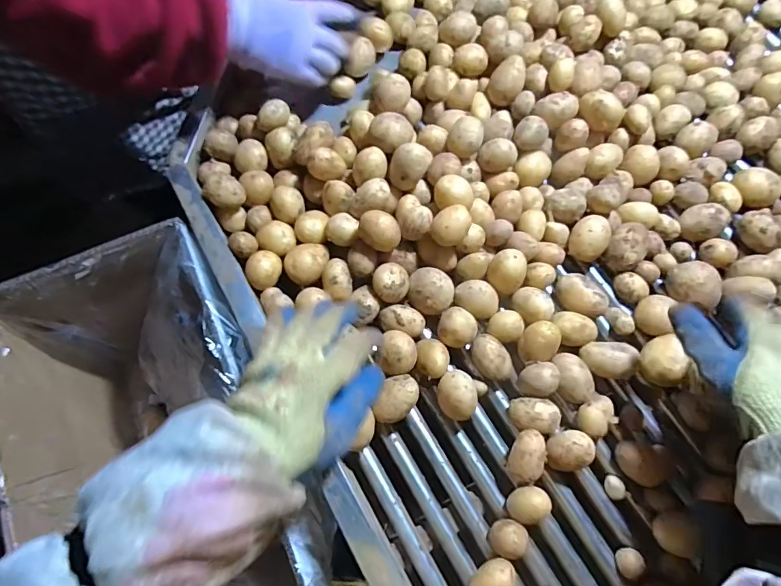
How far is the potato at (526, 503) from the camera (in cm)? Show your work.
Edge pixels: (505, 505), (552, 505)
True size ≈ 4.6 cm
Apparent size = 552 − 505 = 47 px
Focal length ≈ 440 px
Distance from the camera = focal length × true size / apparent size = 440 × 4.6 / 47 = 43.1 cm
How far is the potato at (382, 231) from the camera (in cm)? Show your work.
Edge pixels: (380, 210), (380, 252)
True size ≈ 4.6 cm
Apparent size = 252 − 210 = 42 px
Distance from the camera = focal length × true size / apparent size = 440 × 4.6 / 42 = 48.2 cm
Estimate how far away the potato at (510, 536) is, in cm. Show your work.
Edge pixels: (487, 538), (529, 538)
True size ≈ 4.0 cm
Apparent size = 529 − 487 = 42 px
Distance from the camera = focal length × true size / apparent size = 440 × 4.0 / 42 = 41.9 cm
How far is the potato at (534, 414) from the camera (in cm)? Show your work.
Edge pixels: (507, 409), (561, 420)
True size ≈ 5.7 cm
Apparent size = √((561 − 507)² + (420 − 409)²) = 55 px
Distance from the camera = focal length × true size / apparent size = 440 × 5.7 / 55 = 45.6 cm
